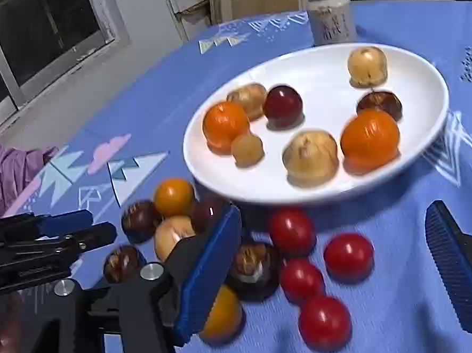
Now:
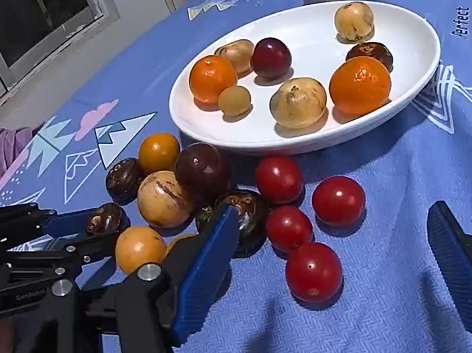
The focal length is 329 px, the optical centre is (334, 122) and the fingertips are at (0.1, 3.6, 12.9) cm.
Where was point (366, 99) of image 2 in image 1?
[376, 154]
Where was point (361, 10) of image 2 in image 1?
[376, 57]
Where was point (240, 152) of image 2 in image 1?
[254, 204]
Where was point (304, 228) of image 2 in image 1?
[316, 280]
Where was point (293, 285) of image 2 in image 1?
[305, 333]
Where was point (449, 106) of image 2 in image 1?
[456, 157]
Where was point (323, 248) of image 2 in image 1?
[333, 300]
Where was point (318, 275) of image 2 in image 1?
[328, 324]
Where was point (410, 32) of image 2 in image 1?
[420, 80]
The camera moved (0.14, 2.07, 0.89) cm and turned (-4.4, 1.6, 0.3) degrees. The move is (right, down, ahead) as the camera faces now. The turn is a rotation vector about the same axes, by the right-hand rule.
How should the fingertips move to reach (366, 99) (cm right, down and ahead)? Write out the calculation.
In image 1: (376, 154)
Lens distortion: small
With the camera's turn undone = (376, 154) rotated by (4.4, -1.6, -0.3) degrees = (367, 128)
Parallax in y = 128 - 99 = 29 px
Pixels from centre = 128 - 122 = 6 px
Depth = (focal length * move down - pixels from centre * move ahead) / parallax = (329 * 2.07 - 6 * 0.89) / 29 = (681.03 - 5.34) / 29 = 675.69 / 29 = 23.3 cm
Right of the camera = (x - centre x) * depth / focal length = (366 - 334) * 23.3 / 329 = 2.3 cm
Down from the camera = (y - centre y) * depth / focal length = (99 - 122) * 23.3 / 329 = -1.6 cm
From the fingertips = (right, down, depth) - fingertips = (2.3, -1.6, 23.3) - (0.1, 3.6, 12.9) = (2.2, -5.2, 10.4) cm
Is that point where the fingertips would close? no
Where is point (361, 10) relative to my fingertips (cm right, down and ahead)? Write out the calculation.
In image 1: (376, 57)
Lens distortion: too large to triangulate
Depth by eye: about 33.8 cm
Right of the camera: about 2.9 cm
Down from the camera: about -12.0 cm
From the fingertips = (right, down, depth) - fingertips = (2.9, -12.0, 33.8) - (0.1, 3.6, 12.9) = (2.8, -15.6, 20.9) cm
Is that point where the fingertips would close? no
